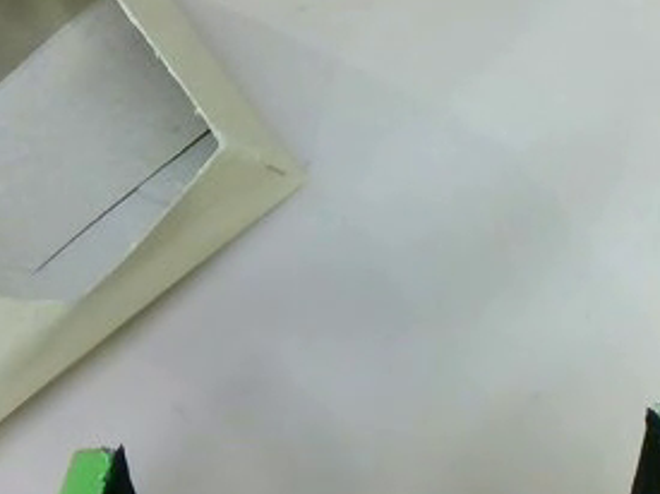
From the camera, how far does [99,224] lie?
25.1 cm

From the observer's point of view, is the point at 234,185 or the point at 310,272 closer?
the point at 234,185

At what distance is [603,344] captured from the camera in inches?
9.02

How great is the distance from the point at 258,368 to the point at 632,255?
0.109 meters

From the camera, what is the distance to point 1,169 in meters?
0.257

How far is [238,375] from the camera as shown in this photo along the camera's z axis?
0.244 m

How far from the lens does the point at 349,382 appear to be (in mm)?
239

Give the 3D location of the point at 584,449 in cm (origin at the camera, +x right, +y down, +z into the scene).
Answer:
(7.0, 5.6, 22.8)

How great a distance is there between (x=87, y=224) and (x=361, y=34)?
3.83 inches

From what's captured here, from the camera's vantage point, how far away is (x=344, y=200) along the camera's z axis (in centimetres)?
24.1

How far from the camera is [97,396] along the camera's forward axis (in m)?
0.250

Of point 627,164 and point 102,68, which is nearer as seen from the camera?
point 627,164

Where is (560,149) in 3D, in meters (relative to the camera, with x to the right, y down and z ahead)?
(0.063, -0.027, 0.233)

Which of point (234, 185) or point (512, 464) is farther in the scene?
point (512, 464)

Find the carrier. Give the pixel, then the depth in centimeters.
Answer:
(3, 250), 25.6 centimeters

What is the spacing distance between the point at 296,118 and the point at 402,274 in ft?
0.174

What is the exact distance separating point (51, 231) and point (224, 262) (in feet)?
0.181

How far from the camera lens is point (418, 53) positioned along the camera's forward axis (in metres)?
0.240
